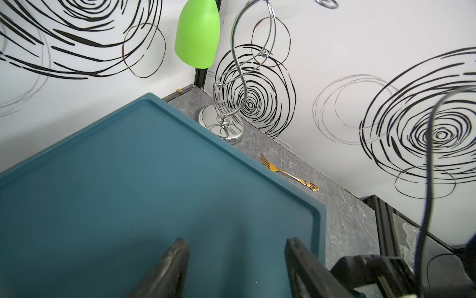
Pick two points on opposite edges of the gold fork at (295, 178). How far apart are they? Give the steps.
True size ~ 18.5 cm
Edge pixels: (261, 158), (316, 190)
Size in the image = sqrt((316 - 261)**2 + (190 - 158)**2) = 64 px
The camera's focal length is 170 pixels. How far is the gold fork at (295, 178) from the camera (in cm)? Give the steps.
Distance from the camera = focal length * true size / size in the image = 170 * 18.5 / 64 = 49.1 cm
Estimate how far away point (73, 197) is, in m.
0.106
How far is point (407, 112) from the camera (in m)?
0.414
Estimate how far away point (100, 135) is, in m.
0.133
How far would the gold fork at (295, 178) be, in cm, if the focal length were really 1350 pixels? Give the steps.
Distance from the camera = focal length * true size / size in the image = 1350 * 18.5 / 64 = 390.2 cm
